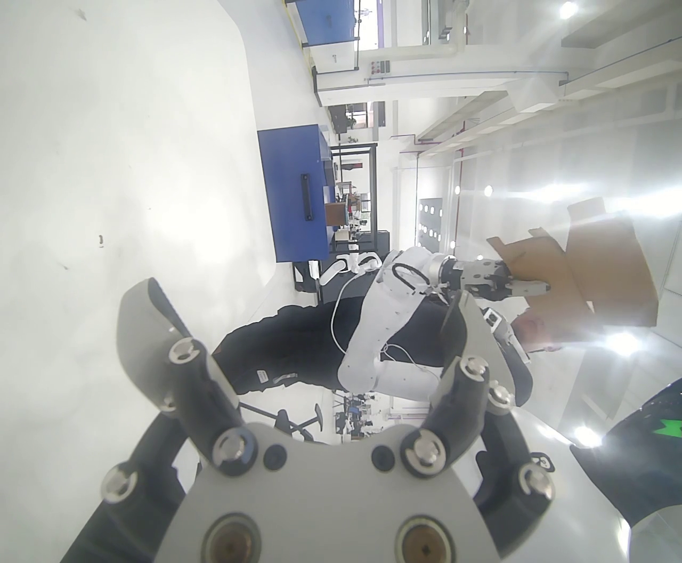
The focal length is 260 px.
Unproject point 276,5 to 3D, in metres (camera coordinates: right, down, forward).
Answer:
(-0.715, -3.563, 3.042)

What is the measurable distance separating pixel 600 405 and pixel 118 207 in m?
6.003

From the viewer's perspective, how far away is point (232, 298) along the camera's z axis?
0.485 metres

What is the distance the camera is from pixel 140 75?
0.275 metres

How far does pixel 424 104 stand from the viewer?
21.959 feet

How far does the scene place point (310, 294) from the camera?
14.853 ft

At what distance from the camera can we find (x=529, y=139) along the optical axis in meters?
5.042

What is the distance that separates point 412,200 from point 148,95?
7.847 metres

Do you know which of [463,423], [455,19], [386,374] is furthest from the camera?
[455,19]

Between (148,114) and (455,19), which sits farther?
(455,19)

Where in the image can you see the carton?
[602,266]

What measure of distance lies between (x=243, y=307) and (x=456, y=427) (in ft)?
1.679

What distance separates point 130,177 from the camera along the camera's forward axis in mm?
264

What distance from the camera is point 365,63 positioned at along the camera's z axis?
531.9 cm

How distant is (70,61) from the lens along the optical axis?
19.1cm

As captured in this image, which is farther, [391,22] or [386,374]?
[391,22]

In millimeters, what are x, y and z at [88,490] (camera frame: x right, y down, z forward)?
(-206, 177, 193)

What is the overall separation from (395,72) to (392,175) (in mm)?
2572
